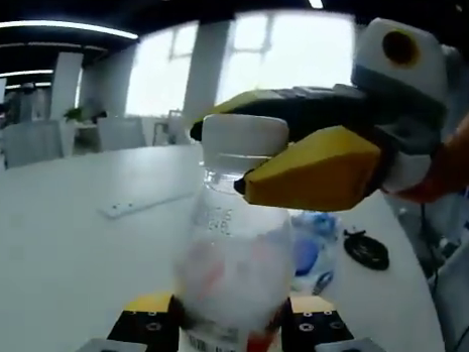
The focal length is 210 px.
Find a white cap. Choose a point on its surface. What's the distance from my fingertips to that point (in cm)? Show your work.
Where the fingertips would meet: pixel (218, 284), depth ≈ 12.4 cm
White cap: pixel (239, 141), depth ≈ 7.5 cm
Forward = object depth - fingertip depth = 7.5 - 12.4 = -4.9 cm
Right of the fingertips ≈ 0.9 cm
Down from the fingertips ≈ -7.2 cm
Total distance = sqrt(forward^2 + right^2 + down^2) = sqrt((-4.9)^2 + 0.9^2 + (-7.2)^2) = 8.8 cm
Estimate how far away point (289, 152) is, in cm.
7.0
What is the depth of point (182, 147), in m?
1.160
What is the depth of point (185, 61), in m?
2.882
